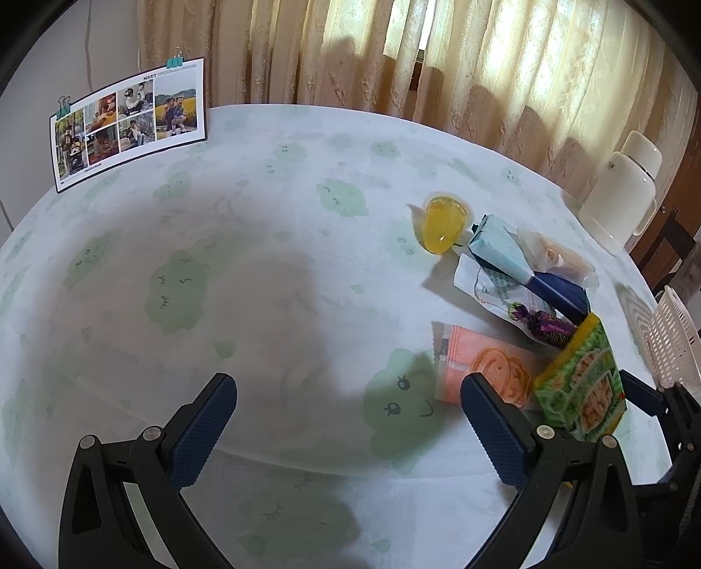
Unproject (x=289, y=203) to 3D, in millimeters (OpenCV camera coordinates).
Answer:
(-52, -82, 222)

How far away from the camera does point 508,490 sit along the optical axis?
0.099m

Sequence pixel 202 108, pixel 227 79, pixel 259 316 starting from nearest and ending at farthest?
pixel 259 316, pixel 202 108, pixel 227 79

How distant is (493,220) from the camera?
0.188 meters

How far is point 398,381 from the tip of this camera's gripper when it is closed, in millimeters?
28

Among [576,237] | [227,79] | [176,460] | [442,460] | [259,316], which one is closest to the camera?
[176,460]

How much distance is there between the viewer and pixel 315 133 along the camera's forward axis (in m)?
0.350

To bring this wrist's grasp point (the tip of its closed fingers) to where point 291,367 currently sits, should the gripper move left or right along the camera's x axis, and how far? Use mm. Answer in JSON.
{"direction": "left", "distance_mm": 29}

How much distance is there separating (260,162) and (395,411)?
285mm

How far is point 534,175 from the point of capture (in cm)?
39.2

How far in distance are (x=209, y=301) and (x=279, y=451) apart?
9.6cm

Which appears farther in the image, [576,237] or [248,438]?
[576,237]

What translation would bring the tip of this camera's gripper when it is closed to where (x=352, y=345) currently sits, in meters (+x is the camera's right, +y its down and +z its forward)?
(0.002, -0.008, 0.015)

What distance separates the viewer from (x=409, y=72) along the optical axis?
57.5 centimetres

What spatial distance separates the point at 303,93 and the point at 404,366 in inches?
33.11

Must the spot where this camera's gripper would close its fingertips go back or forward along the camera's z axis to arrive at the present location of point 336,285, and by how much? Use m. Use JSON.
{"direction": "forward", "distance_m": 0.040}

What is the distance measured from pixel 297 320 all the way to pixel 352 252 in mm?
69

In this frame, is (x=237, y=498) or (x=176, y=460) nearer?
(x=176, y=460)

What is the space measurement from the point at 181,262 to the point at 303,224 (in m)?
0.098

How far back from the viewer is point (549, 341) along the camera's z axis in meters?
0.136

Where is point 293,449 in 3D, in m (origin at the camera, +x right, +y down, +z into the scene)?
(-0.025, 0.069, 0.106)

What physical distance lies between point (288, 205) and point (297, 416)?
0.172 meters

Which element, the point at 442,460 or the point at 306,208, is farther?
the point at 306,208

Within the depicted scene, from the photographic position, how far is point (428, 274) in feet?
0.622

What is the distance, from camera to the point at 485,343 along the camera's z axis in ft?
0.459

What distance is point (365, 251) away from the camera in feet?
0.638

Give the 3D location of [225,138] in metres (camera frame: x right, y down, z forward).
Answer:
(-0.181, -0.232, 0.316)
